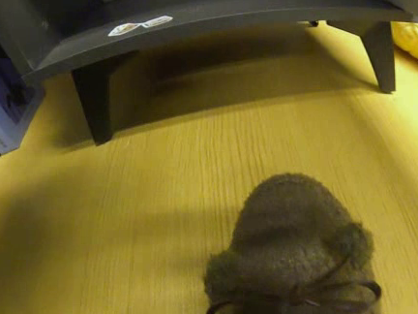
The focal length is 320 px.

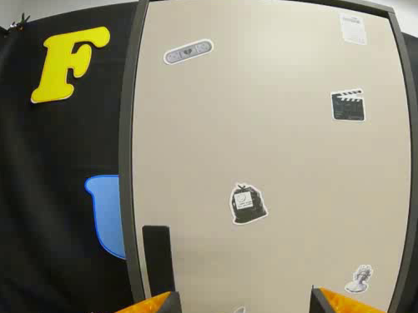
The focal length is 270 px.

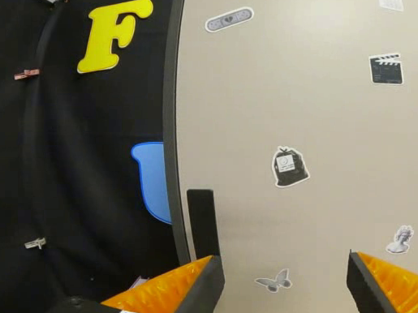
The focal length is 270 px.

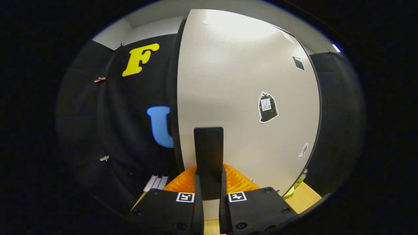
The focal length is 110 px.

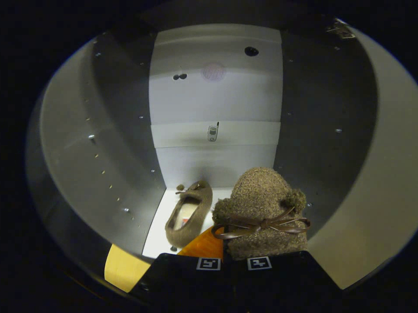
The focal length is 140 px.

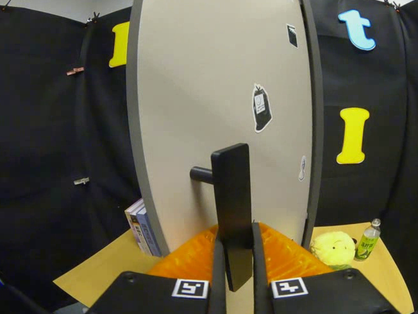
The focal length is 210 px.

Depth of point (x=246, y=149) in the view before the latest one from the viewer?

37.9 centimetres

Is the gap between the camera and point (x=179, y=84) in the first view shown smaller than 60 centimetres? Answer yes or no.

yes

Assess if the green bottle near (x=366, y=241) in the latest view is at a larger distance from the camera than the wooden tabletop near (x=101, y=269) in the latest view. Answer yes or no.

no

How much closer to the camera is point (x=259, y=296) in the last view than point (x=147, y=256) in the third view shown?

75.1 centimetres

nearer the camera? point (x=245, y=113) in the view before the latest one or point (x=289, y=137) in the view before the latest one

point (x=289, y=137) in the view before the latest one

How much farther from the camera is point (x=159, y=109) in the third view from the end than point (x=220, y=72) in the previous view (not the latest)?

26.1 centimetres

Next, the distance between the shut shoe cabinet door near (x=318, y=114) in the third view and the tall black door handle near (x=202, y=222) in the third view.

21.6 centimetres

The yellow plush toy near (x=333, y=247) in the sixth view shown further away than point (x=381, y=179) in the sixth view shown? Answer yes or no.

no

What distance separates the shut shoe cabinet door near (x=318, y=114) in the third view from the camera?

29.9 centimetres

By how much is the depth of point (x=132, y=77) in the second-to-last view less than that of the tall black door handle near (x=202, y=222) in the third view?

10.9 centimetres

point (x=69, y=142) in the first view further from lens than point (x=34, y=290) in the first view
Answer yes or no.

yes

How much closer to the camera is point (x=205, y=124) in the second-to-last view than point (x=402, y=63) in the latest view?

22.6 centimetres

